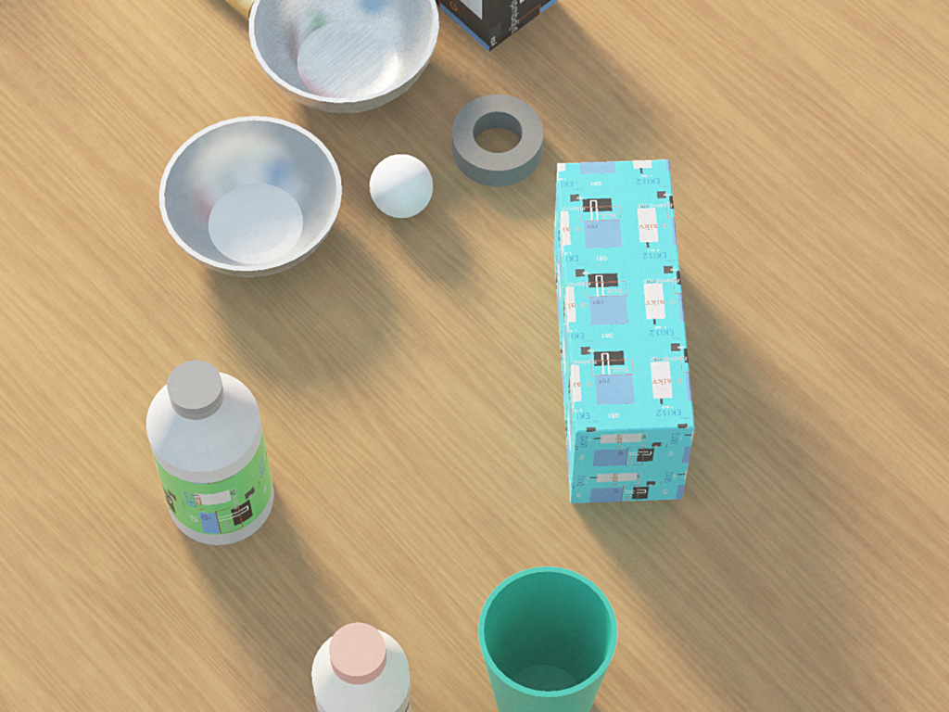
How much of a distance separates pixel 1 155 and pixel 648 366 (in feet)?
1.527

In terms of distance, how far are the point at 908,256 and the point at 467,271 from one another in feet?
0.913

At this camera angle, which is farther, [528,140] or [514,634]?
[528,140]

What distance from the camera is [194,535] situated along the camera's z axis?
138.4 cm

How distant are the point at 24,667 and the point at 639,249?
43.0cm

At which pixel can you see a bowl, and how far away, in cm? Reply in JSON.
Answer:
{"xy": [250, 196], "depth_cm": 149.9}

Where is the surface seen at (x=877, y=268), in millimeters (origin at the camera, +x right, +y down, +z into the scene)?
(253, -55, 1477)

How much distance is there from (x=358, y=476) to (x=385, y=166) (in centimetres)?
20.0

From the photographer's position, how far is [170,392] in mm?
1275

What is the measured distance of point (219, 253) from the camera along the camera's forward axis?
4.846ft

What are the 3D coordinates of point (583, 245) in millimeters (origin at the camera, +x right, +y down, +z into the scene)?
(64, -65, 1373)

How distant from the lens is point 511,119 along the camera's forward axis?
1.514 metres

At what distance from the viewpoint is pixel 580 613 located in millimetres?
1282

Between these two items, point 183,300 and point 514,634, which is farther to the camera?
point 183,300

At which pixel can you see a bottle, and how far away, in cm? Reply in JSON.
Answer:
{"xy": [361, 672], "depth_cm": 123.1}

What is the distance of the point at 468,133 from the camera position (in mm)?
1504

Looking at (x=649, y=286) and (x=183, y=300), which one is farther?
(x=183, y=300)

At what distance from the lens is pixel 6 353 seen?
1.451m

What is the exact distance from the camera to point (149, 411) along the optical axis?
4.320 feet
